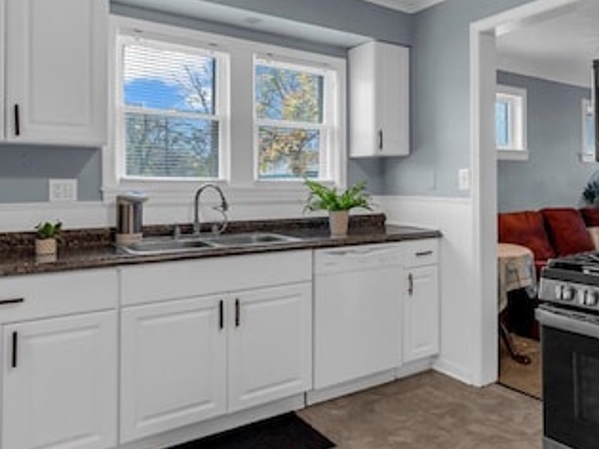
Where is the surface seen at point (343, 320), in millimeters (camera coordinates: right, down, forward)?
(273, 540, 3118)

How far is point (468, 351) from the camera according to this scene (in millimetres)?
3273

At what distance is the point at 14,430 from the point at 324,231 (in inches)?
75.8

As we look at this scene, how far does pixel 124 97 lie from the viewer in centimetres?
330

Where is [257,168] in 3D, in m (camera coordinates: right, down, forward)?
(-0.25, -0.38, 3.69)

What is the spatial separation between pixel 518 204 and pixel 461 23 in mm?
2654

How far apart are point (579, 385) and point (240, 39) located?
282cm

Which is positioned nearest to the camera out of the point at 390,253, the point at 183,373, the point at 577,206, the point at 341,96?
the point at 183,373

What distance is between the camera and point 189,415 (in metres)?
2.73

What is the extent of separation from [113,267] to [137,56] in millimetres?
1429

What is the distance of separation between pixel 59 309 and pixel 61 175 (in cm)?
86

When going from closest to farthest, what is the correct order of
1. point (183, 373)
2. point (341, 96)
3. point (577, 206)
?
1. point (183, 373)
2. point (341, 96)
3. point (577, 206)

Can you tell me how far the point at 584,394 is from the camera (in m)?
1.74

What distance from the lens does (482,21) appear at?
3068 millimetres

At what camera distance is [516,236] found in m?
4.59

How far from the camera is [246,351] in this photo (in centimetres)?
285

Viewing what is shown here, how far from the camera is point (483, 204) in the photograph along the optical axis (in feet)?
10.4

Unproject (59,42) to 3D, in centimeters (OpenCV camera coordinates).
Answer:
(-108, -86, 271)

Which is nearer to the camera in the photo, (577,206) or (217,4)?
(217,4)

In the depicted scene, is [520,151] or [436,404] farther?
[520,151]

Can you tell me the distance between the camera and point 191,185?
11.3ft

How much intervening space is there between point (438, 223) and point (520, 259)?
731 mm

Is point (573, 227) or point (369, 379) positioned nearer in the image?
point (369, 379)
